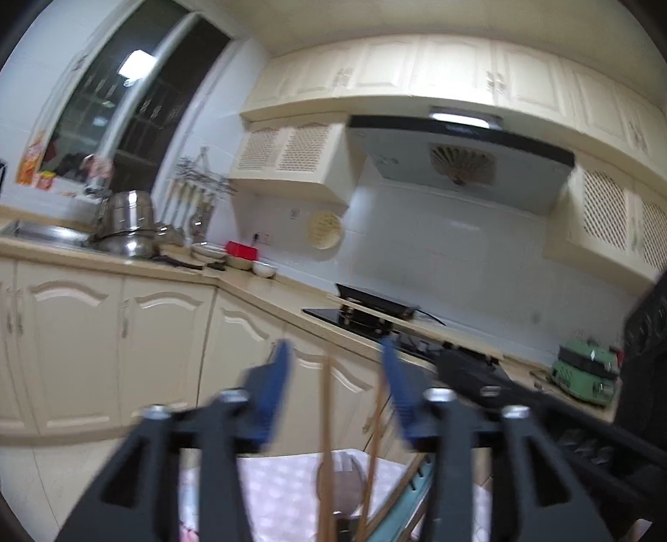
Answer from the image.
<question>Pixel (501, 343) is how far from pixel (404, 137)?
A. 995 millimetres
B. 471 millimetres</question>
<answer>A.</answer>
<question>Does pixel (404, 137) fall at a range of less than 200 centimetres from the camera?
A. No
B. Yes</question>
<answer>B.</answer>
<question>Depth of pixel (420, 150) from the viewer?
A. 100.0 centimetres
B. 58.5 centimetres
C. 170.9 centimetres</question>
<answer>A.</answer>
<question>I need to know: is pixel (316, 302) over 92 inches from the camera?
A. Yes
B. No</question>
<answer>B.</answer>
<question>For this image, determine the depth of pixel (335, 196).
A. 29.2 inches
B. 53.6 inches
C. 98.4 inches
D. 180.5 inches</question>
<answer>B.</answer>
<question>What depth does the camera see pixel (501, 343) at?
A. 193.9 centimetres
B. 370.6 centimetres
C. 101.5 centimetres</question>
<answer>C.</answer>
